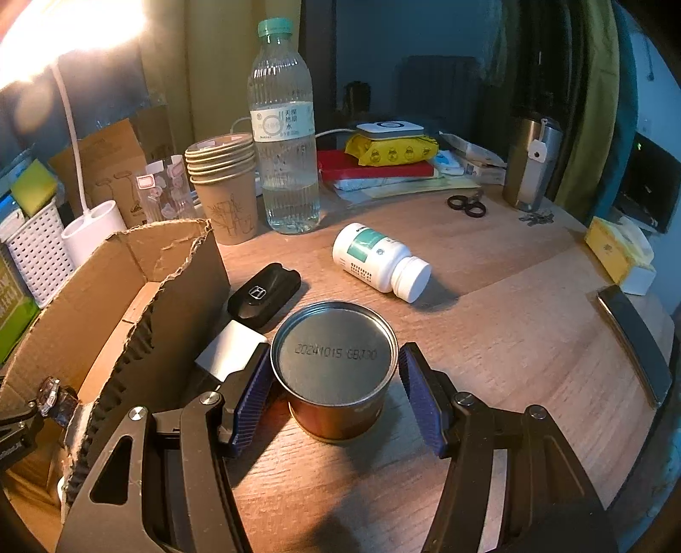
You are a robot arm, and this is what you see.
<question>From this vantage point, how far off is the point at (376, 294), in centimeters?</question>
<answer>21.5 cm.</answer>
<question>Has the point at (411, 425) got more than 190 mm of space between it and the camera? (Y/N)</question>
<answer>N.</answer>
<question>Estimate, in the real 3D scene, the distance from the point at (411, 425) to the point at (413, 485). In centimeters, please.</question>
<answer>3.8 cm.</answer>
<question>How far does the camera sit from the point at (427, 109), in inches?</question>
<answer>20.7 in.</answer>
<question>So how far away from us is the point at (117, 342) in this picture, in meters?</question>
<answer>0.166 m.</answer>
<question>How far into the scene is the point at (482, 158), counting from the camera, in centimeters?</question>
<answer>37.4 cm.</answer>
